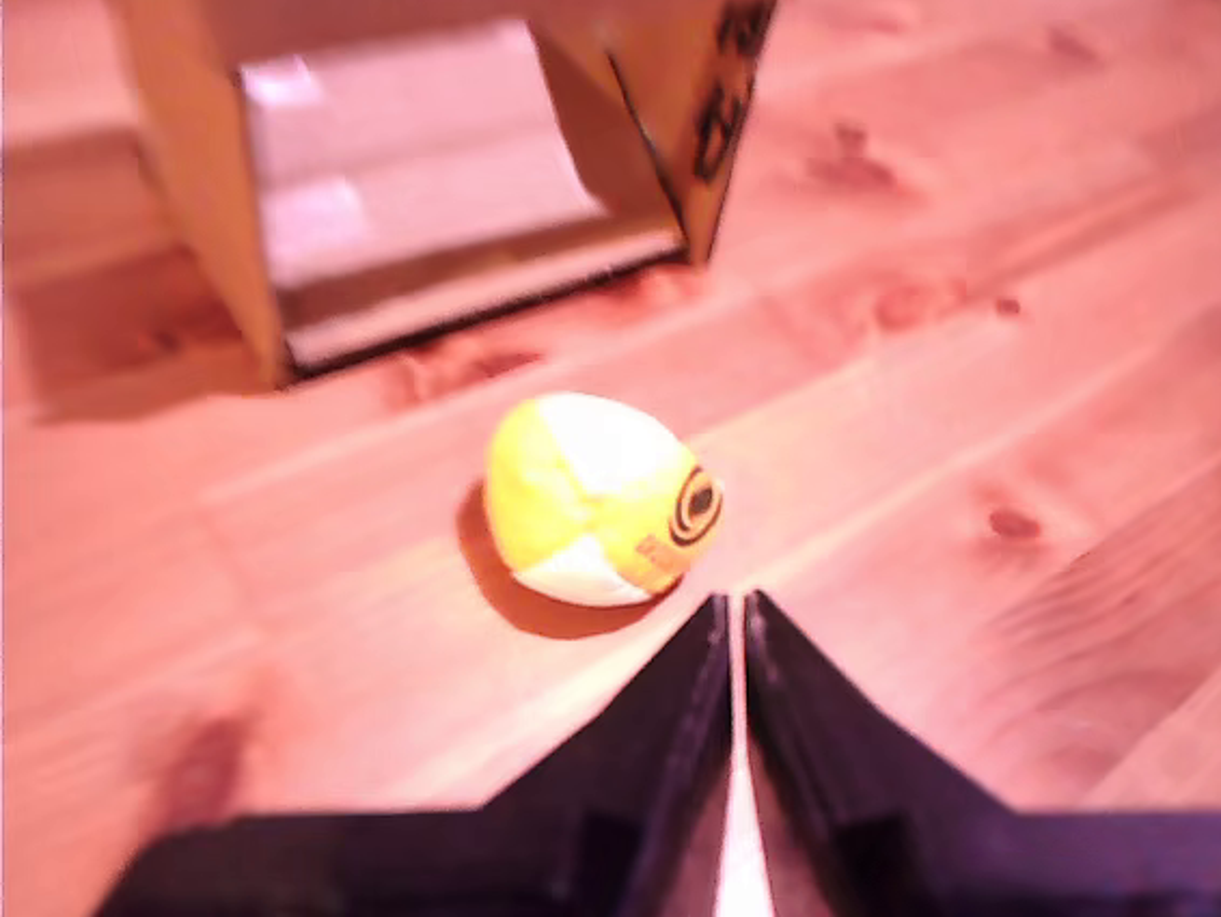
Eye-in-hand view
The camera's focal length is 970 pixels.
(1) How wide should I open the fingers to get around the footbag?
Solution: 2.2 inches
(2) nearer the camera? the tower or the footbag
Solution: The footbag
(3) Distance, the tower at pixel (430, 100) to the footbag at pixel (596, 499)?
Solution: 6.2 inches
